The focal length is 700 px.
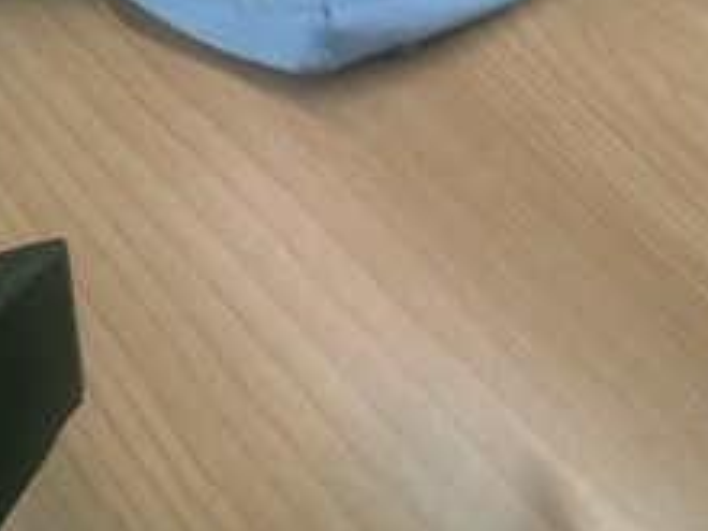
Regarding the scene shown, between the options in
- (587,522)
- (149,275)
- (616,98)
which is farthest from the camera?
(616,98)

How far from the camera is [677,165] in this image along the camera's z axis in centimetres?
18.0

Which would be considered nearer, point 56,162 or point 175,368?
point 175,368

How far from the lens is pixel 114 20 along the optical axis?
0.207 m

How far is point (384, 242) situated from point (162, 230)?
55mm

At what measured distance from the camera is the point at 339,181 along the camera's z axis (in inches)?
7.02

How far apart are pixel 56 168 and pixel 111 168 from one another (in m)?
0.015

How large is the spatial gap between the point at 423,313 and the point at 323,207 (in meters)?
0.037

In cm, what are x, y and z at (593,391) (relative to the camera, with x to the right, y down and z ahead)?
(5.1, 2.7, 15.3)

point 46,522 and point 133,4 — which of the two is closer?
point 46,522

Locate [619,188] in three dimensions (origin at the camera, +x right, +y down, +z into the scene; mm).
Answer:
(67, -20, 177)

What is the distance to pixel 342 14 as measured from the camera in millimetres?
176

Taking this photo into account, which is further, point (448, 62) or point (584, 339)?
point (448, 62)

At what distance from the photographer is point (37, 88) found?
0.638 feet

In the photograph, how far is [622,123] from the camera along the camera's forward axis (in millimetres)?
187

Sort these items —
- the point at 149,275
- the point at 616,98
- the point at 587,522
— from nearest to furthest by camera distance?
1. the point at 587,522
2. the point at 149,275
3. the point at 616,98

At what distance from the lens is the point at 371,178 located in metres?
0.178

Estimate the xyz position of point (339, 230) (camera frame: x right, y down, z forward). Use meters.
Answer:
(-0.004, -0.009, 0.172)

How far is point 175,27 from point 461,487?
143 millimetres

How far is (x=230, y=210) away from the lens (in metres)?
0.174

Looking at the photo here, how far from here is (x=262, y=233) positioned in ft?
0.561

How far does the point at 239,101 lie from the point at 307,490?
0.105m

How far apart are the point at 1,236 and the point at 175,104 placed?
0.057m
